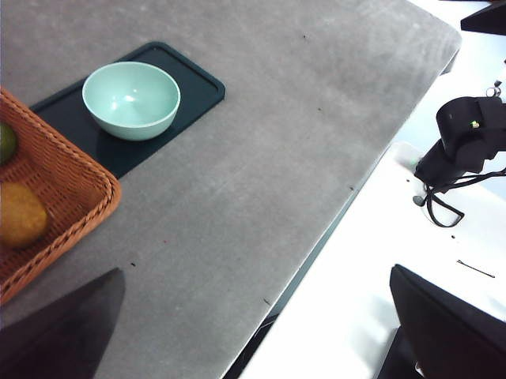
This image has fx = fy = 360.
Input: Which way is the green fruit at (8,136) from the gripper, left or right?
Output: Left
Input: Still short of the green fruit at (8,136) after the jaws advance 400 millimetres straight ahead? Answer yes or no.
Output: No
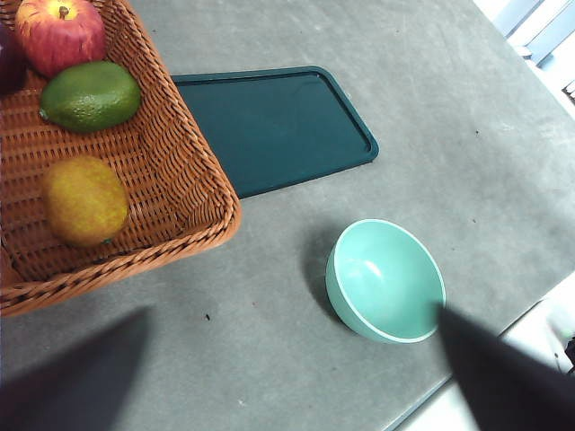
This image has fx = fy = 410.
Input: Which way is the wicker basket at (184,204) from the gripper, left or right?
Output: Left
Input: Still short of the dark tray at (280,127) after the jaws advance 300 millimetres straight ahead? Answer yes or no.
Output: Yes
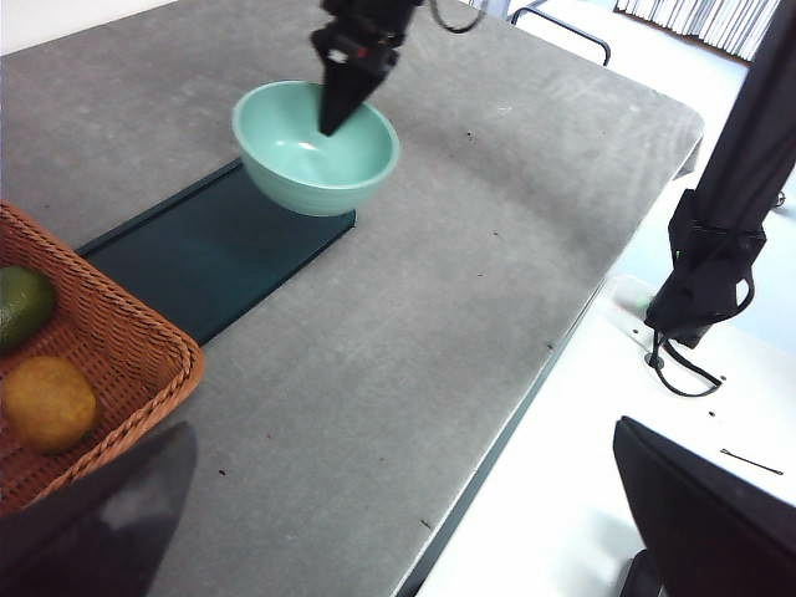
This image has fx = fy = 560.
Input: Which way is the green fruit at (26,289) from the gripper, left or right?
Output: Left
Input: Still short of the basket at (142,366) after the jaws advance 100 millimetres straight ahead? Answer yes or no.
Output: Yes
